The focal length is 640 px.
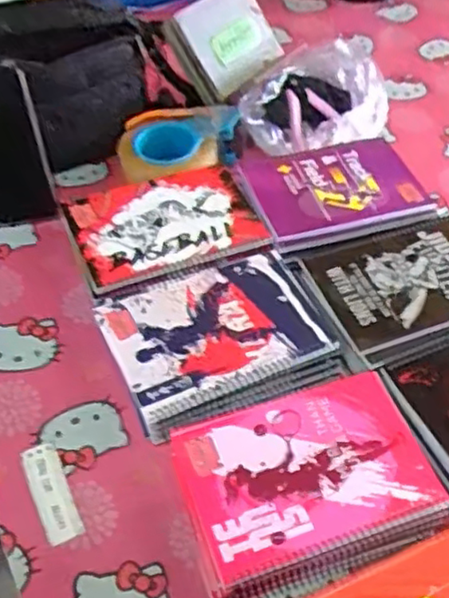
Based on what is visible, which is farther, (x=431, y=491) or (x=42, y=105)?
(x=42, y=105)

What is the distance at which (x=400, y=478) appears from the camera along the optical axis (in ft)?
1.659

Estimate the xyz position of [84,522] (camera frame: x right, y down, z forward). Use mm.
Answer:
(-126, 200, 565)

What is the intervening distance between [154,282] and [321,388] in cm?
21.7

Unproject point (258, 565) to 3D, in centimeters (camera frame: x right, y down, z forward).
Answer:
(2.5, 20.6, 46.7)

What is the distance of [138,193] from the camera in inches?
31.58

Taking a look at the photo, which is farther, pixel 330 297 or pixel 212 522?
pixel 330 297

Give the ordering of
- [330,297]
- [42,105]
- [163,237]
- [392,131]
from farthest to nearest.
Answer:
1. [392,131]
2. [42,105]
3. [163,237]
4. [330,297]

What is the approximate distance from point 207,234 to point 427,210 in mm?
256

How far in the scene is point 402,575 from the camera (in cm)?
44.5

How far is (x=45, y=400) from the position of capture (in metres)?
0.667

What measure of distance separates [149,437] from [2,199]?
41.2 cm

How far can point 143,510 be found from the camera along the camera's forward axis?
56.6 cm

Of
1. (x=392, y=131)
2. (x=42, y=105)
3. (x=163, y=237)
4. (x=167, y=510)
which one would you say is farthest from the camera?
(x=392, y=131)

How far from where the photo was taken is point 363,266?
691 millimetres

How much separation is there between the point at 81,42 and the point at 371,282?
1.485 feet

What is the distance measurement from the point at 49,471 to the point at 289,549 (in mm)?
252

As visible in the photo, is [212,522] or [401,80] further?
[401,80]

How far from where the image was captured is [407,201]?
2.500ft

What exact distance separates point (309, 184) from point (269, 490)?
0.412m

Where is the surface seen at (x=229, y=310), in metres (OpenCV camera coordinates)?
(0.006, 0.013, 0.656)

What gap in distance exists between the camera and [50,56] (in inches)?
33.11

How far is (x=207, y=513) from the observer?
0.500 m
